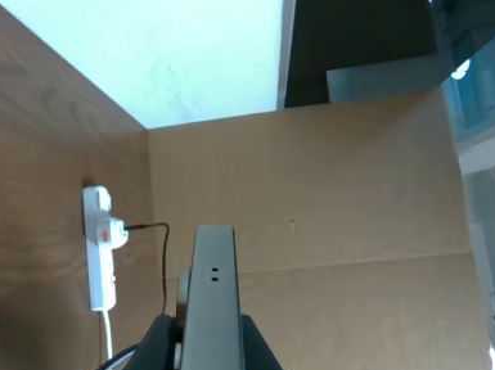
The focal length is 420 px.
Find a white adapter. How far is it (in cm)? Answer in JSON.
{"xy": [106, 234], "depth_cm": 67.6}
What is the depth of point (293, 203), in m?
1.050
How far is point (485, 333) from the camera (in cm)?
92.2
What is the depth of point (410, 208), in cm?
99.1
